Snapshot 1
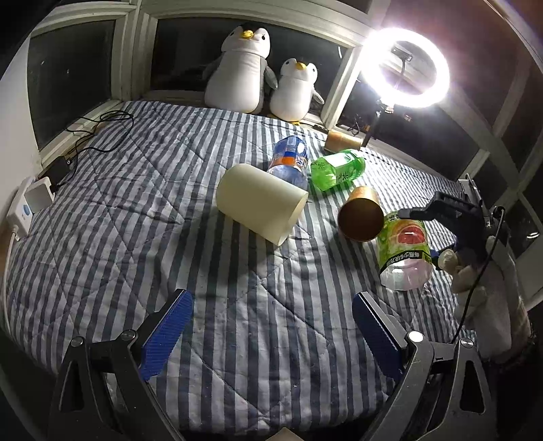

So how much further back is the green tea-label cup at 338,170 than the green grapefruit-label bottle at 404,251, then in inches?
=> 4 inches
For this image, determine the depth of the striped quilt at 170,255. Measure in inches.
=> 9 inches
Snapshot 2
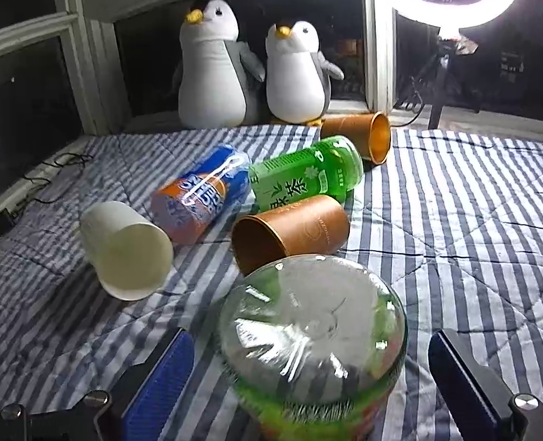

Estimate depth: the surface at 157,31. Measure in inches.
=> 28 inches
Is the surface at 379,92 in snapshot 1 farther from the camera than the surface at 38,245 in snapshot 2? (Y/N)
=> Y
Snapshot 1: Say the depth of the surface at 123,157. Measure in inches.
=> 12 inches
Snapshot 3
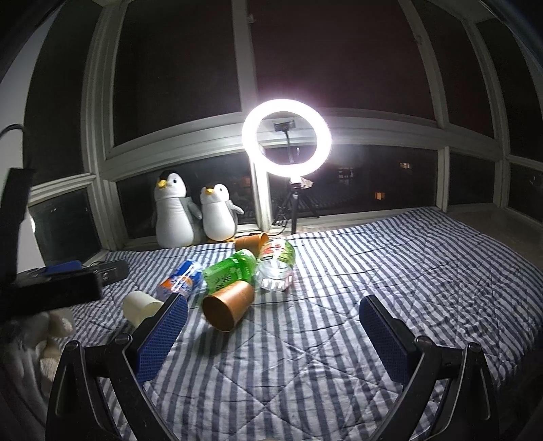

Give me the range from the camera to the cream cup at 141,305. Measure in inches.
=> 12 inches
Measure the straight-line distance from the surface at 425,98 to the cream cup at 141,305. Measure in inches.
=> 51 inches
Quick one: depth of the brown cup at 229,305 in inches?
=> 13 inches
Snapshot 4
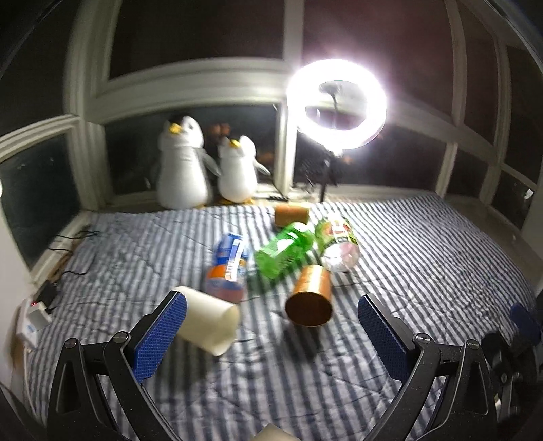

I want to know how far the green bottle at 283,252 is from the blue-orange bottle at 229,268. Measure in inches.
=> 4 inches
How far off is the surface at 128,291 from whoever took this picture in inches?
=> 13 inches
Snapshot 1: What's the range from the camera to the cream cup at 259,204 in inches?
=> 9 inches
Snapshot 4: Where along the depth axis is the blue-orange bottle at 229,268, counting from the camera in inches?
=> 13 inches
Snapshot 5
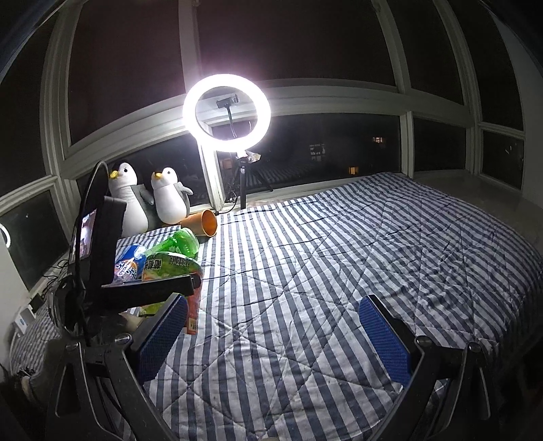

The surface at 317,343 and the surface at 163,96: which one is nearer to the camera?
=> the surface at 317,343
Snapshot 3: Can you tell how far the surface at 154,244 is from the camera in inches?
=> 31 inches
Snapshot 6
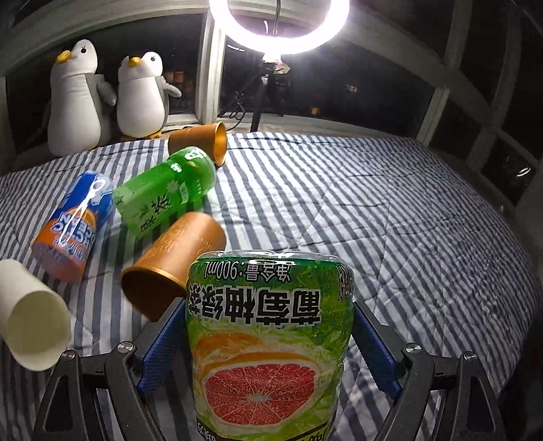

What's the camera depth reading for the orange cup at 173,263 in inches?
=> 5 inches
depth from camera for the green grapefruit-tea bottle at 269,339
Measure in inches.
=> 3 inches
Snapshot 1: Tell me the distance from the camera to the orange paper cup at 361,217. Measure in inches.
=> 12 inches
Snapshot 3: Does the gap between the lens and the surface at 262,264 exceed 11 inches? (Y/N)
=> Y
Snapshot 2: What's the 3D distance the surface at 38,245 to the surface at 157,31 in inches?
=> 24 inches
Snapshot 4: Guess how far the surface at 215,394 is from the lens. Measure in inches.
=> 8 inches
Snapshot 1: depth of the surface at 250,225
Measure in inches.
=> 10 inches
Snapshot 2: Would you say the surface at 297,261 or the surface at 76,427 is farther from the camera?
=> the surface at 297,261
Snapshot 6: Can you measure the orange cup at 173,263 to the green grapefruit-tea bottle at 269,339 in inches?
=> 4 inches
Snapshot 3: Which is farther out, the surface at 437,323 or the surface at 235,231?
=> the surface at 235,231
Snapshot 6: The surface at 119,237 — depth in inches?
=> 9 inches
